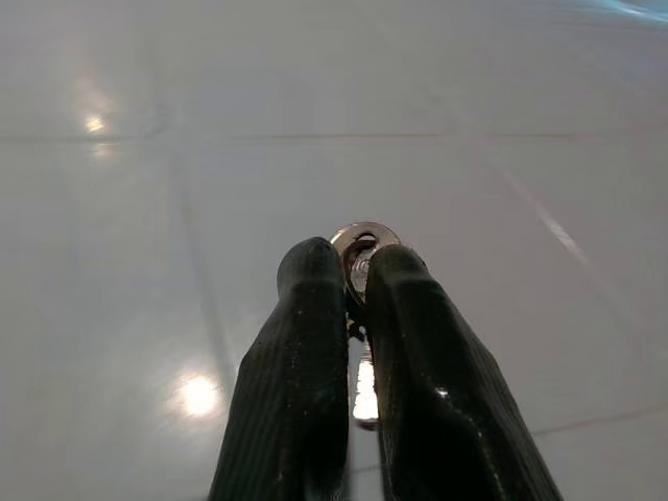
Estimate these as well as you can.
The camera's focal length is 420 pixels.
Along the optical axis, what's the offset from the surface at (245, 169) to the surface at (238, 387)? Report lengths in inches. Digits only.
-3.0
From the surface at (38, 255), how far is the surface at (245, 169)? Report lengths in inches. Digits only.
2.5
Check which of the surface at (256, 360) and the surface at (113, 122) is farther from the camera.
surface at (113, 122)
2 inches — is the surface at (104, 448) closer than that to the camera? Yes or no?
No
